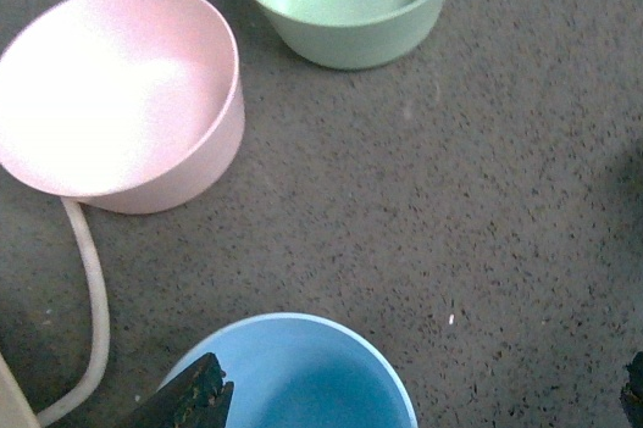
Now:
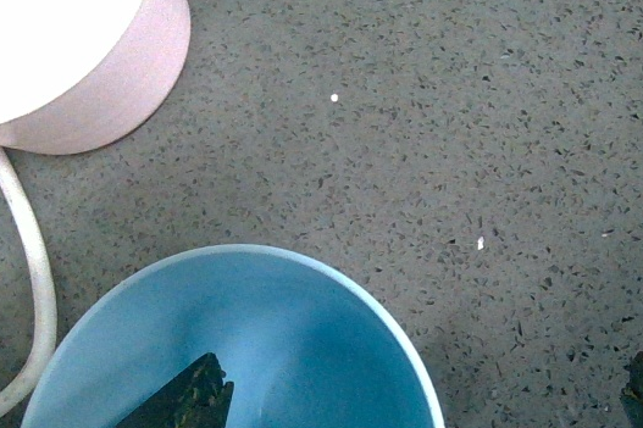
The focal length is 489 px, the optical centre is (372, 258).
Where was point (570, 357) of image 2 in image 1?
[510, 413]
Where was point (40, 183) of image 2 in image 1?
[105, 233]
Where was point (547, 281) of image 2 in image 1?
[498, 353]
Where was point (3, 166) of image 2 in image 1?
[78, 217]
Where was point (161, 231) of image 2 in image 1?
[202, 283]
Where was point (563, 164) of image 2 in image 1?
[517, 265]
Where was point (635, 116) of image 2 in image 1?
[572, 236]
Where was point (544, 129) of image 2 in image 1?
[506, 238]
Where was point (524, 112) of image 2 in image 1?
[491, 223]
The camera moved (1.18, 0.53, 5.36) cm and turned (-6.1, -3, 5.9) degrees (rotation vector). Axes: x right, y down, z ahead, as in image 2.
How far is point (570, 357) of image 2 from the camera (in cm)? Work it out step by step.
Same point in image 1: (510, 413)
Lens distortion: small
Without the rotation = (510, 413) rotated by (6.1, 3, -5.9) degrees = (547, 344)
Parallax in x = 547 - 570 = -23 px
Pixels from centre = 547 - 372 = 175 px
Depth = (focal length × move right - pixels from centre × move ahead) / parallax = (489 × 1.18 - 175 × 5.36) / (-23) = (577.02 - 938) / (-23) = -360.98 / (-23) = 15.7 cm
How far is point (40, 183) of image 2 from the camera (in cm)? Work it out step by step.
Same point in image 1: (105, 233)
Lens distortion: small
Without the rotation = (105, 233) rotated by (6.1, 3, -5.9) degrees = (132, 208)
Parallax in x = 132 - 40 = 92 px
Pixels from centre = 132 - 372 = -240 px
Depth = (focal length × move right - pixels from centre × move ahead) / parallax = (489 × 1.18 - (-240) × 5.36) / 92 = (577.02 - (-1286.4)) / 92 = 1863.42 / 92 = 20.3 cm
